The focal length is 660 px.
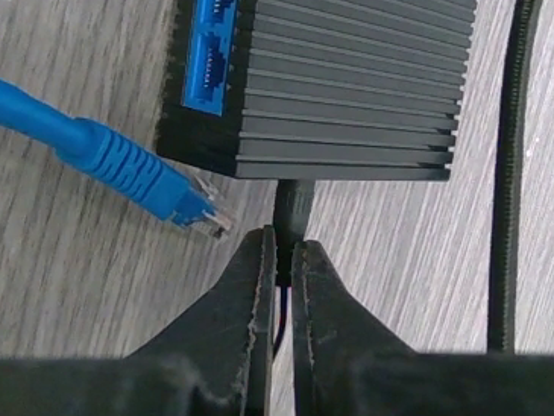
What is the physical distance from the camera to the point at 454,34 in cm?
14.0

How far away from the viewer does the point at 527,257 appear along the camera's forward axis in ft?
0.844

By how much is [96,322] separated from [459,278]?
0.134 metres

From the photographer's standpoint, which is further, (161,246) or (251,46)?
(161,246)

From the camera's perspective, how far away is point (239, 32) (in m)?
0.112

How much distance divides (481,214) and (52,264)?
15.1cm

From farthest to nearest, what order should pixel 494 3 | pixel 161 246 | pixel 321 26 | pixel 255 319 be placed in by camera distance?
pixel 494 3, pixel 161 246, pixel 321 26, pixel 255 319

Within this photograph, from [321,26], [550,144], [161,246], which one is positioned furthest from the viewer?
[550,144]

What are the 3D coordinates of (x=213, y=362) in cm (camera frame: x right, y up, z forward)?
(-0.8, -1.8, 7.9)

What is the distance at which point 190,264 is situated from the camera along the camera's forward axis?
0.152 metres

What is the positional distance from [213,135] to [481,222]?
0.457 ft

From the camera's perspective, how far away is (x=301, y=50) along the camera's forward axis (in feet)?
0.384

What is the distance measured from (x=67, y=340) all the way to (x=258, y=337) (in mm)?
64

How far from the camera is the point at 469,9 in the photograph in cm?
14.0

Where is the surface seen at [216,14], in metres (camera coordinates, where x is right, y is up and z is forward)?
(-0.011, 0.035, 0.116)

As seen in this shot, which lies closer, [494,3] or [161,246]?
[161,246]

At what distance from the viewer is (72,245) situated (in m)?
0.132

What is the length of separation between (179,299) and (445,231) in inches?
3.97

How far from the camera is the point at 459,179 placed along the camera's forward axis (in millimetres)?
213

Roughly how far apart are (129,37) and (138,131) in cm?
1.9

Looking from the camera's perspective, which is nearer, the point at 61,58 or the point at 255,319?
the point at 255,319

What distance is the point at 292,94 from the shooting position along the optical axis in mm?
118

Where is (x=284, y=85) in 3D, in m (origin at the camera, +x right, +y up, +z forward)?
(0.001, 0.022, 0.117)
